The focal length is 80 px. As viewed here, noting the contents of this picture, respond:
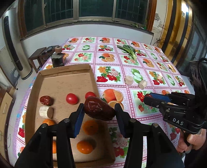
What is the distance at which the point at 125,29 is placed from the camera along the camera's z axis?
3.433ft

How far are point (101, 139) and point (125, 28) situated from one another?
1435mm

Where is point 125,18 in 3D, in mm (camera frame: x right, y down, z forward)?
(438, -1131, 959)

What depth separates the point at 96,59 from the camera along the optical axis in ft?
1.216

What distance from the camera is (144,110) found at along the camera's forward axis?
0.211m

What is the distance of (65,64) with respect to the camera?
340 millimetres

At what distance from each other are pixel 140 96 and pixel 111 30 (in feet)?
4.090

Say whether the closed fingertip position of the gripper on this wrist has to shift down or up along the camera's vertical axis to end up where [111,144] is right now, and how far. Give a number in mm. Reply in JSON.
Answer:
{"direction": "down", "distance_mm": 83}

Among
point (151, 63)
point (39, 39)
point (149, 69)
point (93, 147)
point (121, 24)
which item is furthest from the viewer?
point (39, 39)

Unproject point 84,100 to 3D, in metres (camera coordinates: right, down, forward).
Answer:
(-0.044, 0.045, 0.223)

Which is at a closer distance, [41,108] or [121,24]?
[41,108]

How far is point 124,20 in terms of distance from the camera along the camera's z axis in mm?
979

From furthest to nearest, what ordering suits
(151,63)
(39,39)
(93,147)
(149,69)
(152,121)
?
(39,39)
(151,63)
(149,69)
(152,121)
(93,147)

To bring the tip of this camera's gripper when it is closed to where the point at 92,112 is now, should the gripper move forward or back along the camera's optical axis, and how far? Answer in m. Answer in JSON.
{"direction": "back", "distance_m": 0.031}

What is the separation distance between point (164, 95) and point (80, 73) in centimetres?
27.8

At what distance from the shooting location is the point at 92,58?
1.222ft

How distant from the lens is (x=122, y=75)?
308 mm

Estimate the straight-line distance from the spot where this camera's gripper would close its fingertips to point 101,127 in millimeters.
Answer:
83

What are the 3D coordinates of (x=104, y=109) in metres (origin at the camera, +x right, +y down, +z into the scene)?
(0.006, 0.033, 0.102)

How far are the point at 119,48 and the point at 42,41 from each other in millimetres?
1537

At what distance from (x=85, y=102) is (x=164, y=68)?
54.4 centimetres

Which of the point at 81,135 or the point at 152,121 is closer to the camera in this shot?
the point at 81,135

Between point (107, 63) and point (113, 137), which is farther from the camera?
point (107, 63)

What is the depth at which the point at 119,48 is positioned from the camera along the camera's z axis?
47.6 cm

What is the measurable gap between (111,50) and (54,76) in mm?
349

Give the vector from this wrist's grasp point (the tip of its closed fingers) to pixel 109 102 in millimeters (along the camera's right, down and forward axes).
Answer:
(30, 18, 97)

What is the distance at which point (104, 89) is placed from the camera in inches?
10.12
